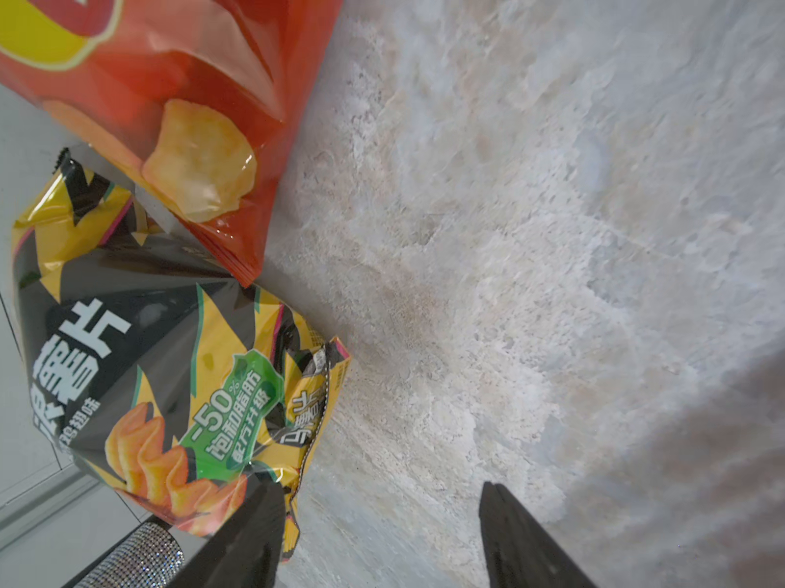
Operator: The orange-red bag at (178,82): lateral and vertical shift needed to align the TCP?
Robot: 2.4 in left / 3.9 in up
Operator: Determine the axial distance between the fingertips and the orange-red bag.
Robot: 2.0 in
